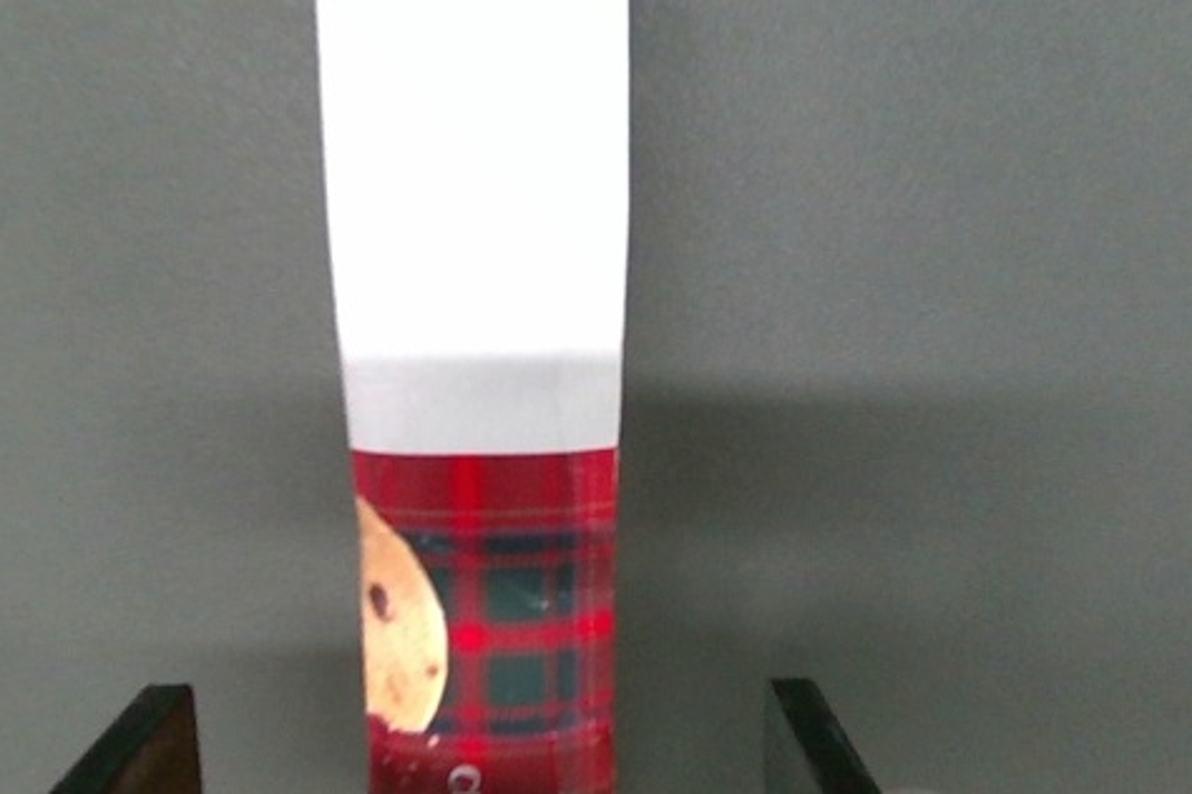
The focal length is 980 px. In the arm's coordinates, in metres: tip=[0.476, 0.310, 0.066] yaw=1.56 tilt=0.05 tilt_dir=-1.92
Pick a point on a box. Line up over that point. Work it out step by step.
Box: at (489, 136)
Going straight down, the gripper lands at: (472, 684)
Gap right in the image ≈ 0.006 m
Gap up in the image ≈ 0.088 m
Image right, in the arm's axes = (cos(yaw), sin(yaw)) = (cos(1.56), sin(1.56)) = (0.011, 1.000)
Image up, in the arm's axes = (-sin(yaw), cos(yaw)) = (-1.000, 0.011)
Move = gap right × image right + gap up × image up = 0.006 × (0.011, 1.000) + 0.088 × (-1.000, 0.011) = (-0.088, 0.007) m
Goal = tip + move = (0.476, 0.310) + (-0.088, 0.007) = (0.388, 0.317) m
Length of the move = √((-0.088)² + 0.007²) = 0.088 m
Lined up before the move (within 0.02 m)? 0.088 ≥ 0.02, so no
